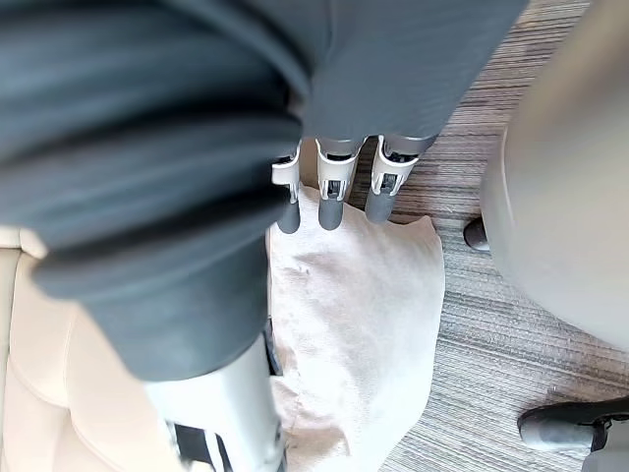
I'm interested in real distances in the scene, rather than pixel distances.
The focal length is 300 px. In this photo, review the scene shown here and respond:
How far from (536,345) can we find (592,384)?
0.090 meters

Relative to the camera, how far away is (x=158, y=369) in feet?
0.207

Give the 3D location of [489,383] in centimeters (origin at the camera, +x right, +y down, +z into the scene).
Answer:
(31.9, 23.3, 51.9)

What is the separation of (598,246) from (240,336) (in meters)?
0.175

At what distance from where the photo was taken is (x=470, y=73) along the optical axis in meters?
0.076

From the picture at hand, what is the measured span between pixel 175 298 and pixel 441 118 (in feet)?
0.299

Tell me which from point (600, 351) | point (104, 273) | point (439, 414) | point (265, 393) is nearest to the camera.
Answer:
point (104, 273)

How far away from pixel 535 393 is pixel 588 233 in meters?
0.484

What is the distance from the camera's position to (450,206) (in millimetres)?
543

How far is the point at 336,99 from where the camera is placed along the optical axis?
3.06 inches

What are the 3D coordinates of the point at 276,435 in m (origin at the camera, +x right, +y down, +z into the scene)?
(-0.009, 0.052, 0.083)

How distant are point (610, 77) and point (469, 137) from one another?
1.465 ft

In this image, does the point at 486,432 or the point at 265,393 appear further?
the point at 486,432

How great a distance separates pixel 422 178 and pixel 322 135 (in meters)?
0.525

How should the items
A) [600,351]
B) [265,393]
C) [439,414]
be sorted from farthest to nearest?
[439,414]
[600,351]
[265,393]

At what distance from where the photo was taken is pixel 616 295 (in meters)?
0.143

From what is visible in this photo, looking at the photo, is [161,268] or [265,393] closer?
[161,268]

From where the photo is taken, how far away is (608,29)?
0.123 metres

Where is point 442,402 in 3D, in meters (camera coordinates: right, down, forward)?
(0.252, 0.285, 0.554)

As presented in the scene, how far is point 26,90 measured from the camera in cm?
3.7

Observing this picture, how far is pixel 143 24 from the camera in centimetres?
3.9

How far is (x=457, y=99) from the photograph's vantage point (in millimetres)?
86

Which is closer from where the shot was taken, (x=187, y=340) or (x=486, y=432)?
(x=187, y=340)
